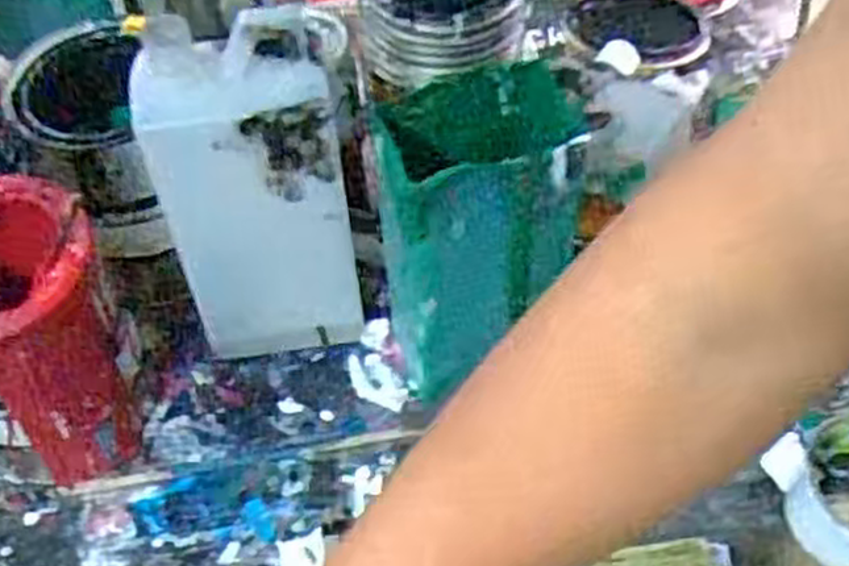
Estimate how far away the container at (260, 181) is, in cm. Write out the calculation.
Endpoints: (243, 9), (288, 351)
Real size ~ 19.0 cm
Apparent size = sqrt((288 - 243)**2 + (351 - 9)**2) = 345 px
Focal length ~ 1030 px
Depth = focal length * real size / apparent size = 1030 * 19.0 / 345 = 56.7 cm
